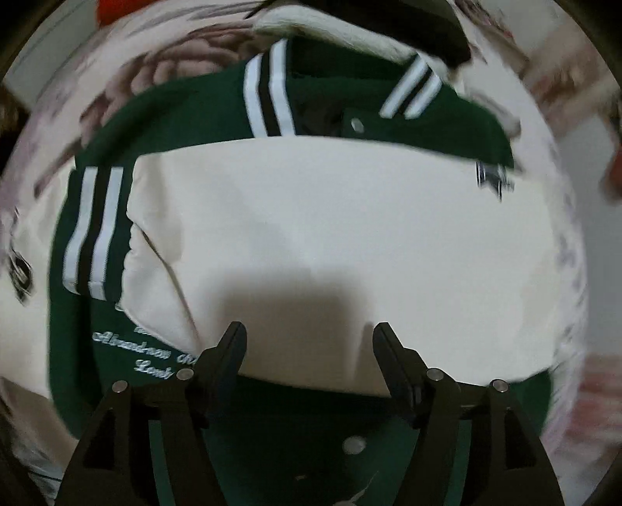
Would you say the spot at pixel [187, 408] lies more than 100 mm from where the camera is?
No.

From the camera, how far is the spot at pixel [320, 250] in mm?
~133 mm.

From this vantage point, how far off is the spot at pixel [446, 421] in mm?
~49 mm.

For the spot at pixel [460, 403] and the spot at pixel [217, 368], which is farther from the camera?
The spot at pixel [217, 368].

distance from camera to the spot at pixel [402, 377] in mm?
~75 mm.

